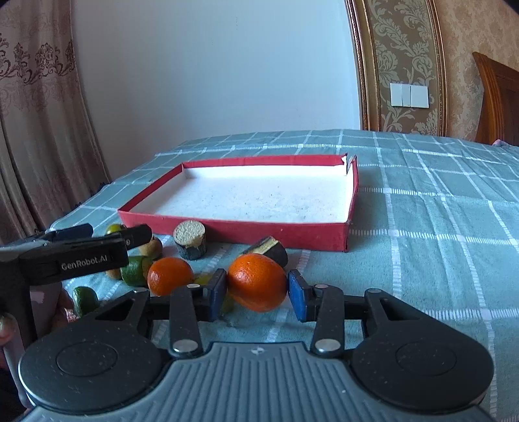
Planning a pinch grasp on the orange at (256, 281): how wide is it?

about 1.4 inches

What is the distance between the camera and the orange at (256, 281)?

about 4.9 inches

